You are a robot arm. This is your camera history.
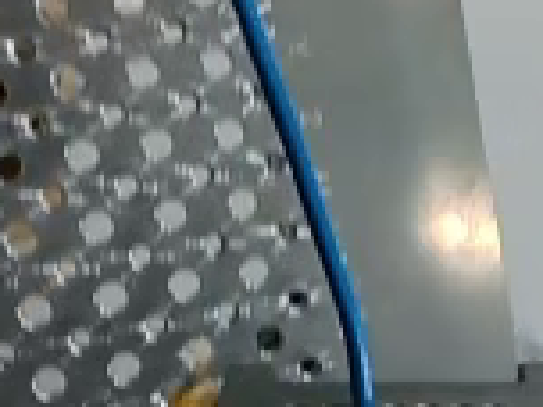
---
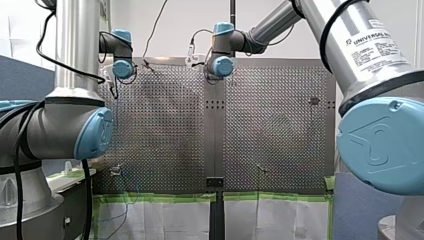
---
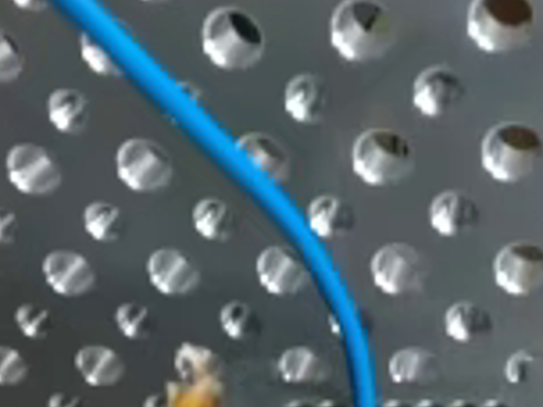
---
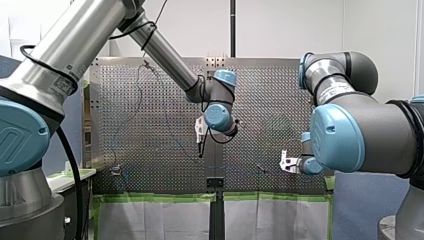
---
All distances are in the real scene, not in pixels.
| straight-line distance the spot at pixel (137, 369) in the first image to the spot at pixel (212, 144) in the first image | 65 mm |
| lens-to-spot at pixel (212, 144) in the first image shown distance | 301 mm |
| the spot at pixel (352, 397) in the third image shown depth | 131 mm |
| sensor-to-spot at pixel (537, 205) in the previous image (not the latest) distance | 159 mm |
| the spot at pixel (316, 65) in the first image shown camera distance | 304 mm |
